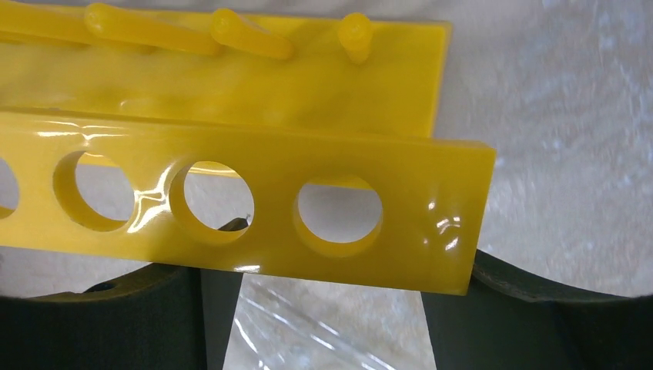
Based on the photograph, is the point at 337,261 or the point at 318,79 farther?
the point at 318,79

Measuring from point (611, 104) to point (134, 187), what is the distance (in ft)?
0.633

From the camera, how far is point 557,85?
5.93 inches

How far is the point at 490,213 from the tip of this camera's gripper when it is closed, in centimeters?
8.6

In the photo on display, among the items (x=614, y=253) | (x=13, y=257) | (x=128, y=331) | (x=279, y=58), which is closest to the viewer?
(x=128, y=331)

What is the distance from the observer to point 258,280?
19.8 centimetres

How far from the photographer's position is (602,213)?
16.6 cm

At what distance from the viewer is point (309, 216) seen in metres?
0.182

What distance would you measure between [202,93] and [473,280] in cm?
13.0

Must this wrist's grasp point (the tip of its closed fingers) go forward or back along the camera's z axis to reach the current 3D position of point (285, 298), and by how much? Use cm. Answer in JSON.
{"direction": "forward", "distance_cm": 5.0}

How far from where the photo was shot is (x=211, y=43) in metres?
0.139

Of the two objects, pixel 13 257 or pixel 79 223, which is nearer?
pixel 79 223

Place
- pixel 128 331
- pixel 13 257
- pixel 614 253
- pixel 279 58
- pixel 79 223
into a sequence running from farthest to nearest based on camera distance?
pixel 13 257 → pixel 614 253 → pixel 279 58 → pixel 79 223 → pixel 128 331

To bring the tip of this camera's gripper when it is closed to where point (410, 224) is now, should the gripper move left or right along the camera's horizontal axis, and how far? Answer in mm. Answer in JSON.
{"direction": "right", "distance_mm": 19}

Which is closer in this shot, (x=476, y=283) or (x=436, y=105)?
(x=476, y=283)

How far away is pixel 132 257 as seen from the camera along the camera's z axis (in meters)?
0.086

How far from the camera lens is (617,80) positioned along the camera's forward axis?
148 millimetres

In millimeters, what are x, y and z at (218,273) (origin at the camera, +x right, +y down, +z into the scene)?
(-37, 27, 109)

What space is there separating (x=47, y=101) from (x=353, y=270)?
167 mm

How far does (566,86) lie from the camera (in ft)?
0.493

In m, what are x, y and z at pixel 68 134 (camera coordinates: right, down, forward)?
(-0.063, -0.013, 0.078)

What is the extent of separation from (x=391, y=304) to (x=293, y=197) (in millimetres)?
141

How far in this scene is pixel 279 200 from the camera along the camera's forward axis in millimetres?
78

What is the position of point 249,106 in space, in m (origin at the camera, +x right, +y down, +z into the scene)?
(-0.036, -0.036, 0.146)

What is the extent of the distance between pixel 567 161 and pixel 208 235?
0.165 m

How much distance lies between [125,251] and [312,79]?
0.096 meters

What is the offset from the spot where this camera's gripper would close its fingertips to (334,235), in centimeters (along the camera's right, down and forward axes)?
(0.3, 0.9, 3.4)
